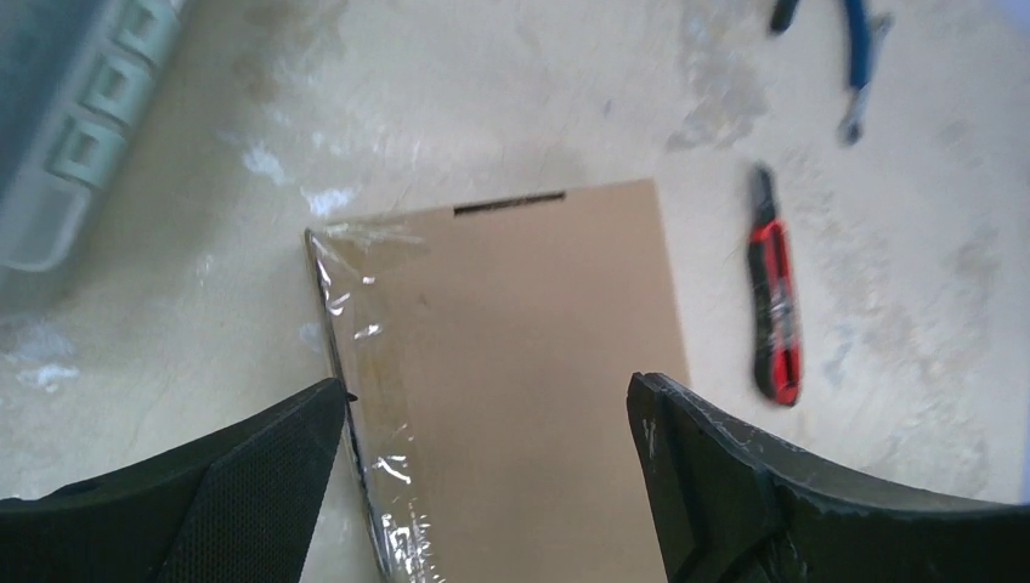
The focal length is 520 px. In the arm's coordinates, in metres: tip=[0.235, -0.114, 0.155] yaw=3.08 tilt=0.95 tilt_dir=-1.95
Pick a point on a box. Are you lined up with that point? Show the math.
Box: pixel (498, 303)
Where the gripper would land if lowered vertically: (421, 358)
Offset right in the image ≈ 0.036 m
Offset up in the image ≈ 0.025 m
Image right, in the arm's axes = (cos(yaw), sin(yaw)) = (cos(3.08), sin(3.08)) = (-0.998, 0.062)
Image up, in the arm's axes = (-sin(yaw), cos(yaw)) = (-0.062, -0.998)
Move = offset right * image right + offset up * image up = 0.036 * (-0.998, 0.062) + 0.025 * (-0.062, -0.998) = (-0.037, -0.023) m
Goal = tip + move = (0.235, -0.114) + (-0.037, -0.023) = (0.198, -0.137) m
Distance to move = sqrt((-0.037)^2 + (-0.023)^2) = 0.044 m
Lined up (within 0.02 m)? 0.044 >= 0.02, so no
